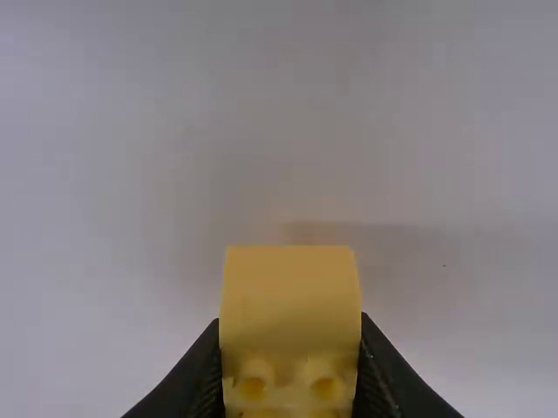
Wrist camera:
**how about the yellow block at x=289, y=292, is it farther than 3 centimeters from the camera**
Yes.

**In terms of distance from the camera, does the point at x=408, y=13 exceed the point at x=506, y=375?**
No.

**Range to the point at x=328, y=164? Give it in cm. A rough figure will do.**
10 centimeters.

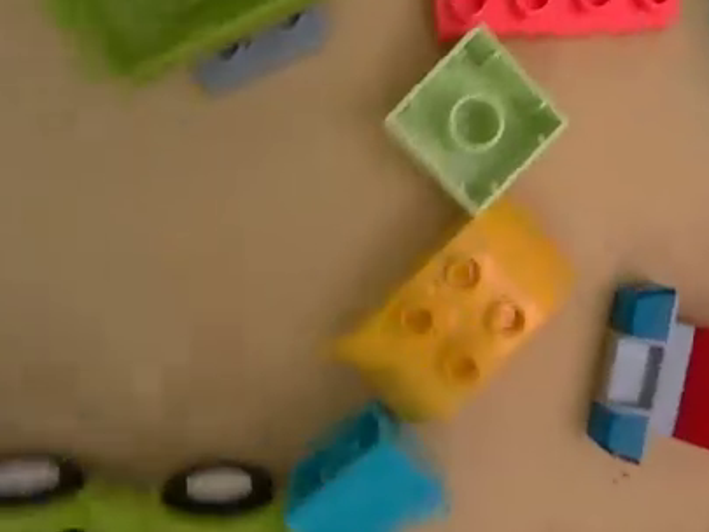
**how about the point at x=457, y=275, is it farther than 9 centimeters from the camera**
Yes.

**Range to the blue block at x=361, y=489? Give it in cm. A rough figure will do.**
17 centimeters.

